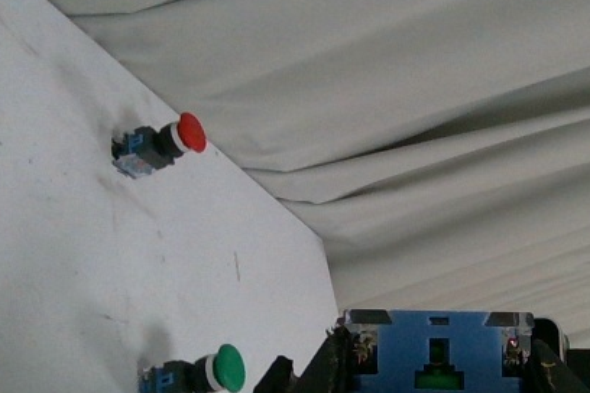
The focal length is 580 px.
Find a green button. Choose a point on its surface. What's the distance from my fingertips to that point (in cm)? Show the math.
Where the fingertips would meet: pixel (426, 338), depth ~ 10.2 cm
Green button: pixel (227, 364), depth ~ 43.0 cm
Ahead = object depth - fingertip depth = 43.0 - 10.2 = 32.8 cm
Right of the fingertips ~ -12.0 cm
Down from the fingertips ~ 8.9 cm
Distance = sqrt(ahead**2 + right**2 + down**2) = sqrt(32.8**2 + (-12.0)**2 + 8.9**2) = 36.0 cm
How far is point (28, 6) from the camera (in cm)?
45.6
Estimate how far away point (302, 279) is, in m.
0.871
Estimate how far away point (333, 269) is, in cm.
105.8
